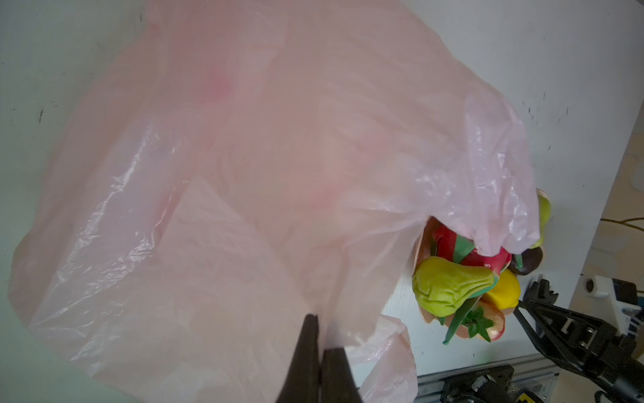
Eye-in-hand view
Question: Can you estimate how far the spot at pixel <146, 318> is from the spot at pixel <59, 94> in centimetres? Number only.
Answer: 21.4

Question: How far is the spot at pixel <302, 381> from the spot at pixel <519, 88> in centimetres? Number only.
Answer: 50.8

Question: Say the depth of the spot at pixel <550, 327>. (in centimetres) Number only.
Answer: 33.8

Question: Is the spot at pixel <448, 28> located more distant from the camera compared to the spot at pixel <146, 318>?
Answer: yes

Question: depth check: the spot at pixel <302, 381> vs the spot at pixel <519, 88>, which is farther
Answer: spot at pixel <519, 88>

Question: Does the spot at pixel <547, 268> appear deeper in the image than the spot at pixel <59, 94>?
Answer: yes

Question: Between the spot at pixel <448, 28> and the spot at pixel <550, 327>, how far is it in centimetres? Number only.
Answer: 43.7

